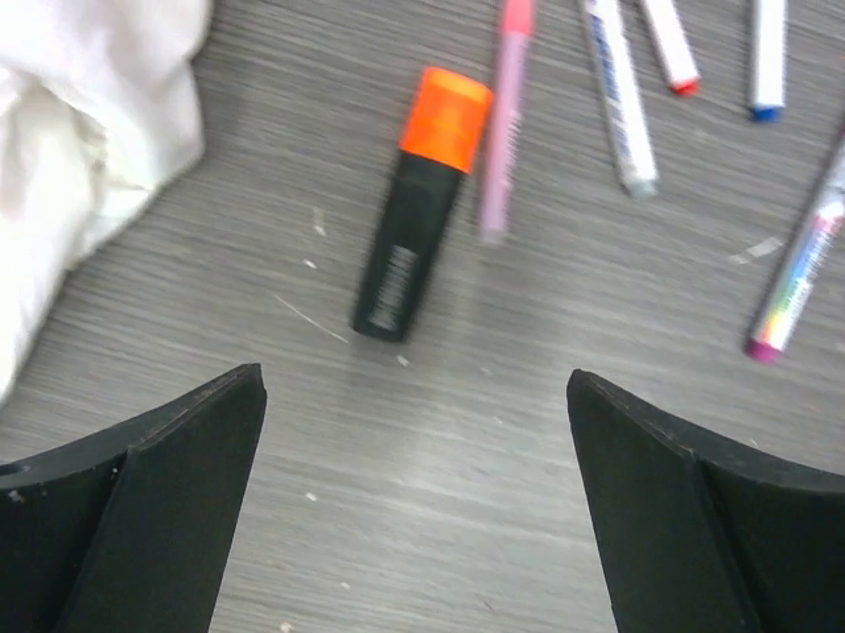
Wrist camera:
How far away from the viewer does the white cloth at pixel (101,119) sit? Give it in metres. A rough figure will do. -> 0.16 m
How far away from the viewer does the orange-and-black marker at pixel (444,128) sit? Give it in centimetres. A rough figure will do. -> 19 cm
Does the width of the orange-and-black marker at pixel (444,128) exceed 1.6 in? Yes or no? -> No
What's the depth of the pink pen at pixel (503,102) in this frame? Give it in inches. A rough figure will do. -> 8 in
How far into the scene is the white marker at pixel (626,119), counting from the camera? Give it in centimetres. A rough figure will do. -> 20 cm
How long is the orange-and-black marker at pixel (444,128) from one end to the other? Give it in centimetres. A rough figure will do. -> 10 cm
